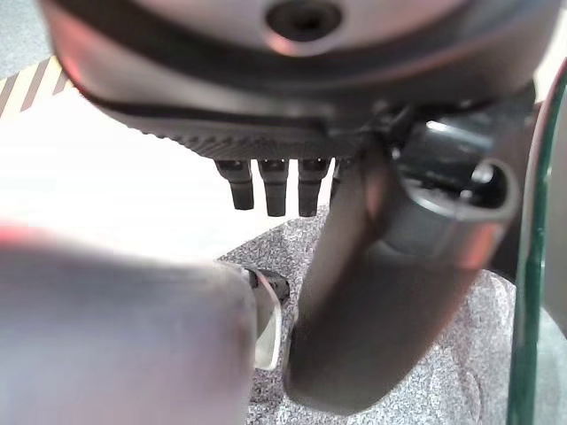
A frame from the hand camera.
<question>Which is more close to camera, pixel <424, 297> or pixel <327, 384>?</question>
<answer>Pixel <424, 297>.</answer>
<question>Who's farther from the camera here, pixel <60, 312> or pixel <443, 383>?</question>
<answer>Pixel <443, 383>.</answer>
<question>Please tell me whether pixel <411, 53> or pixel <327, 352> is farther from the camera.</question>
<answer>Pixel <327, 352>.</answer>
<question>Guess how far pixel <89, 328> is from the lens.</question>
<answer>Approx. 8.9 centimeters.</answer>
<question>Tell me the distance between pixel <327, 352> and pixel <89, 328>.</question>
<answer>Approx. 7.9 centimeters.</answer>
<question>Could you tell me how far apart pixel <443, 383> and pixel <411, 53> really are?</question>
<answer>Approx. 62.2 centimeters.</answer>
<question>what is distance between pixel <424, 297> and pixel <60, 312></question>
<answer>Approx. 10.9 centimeters.</answer>
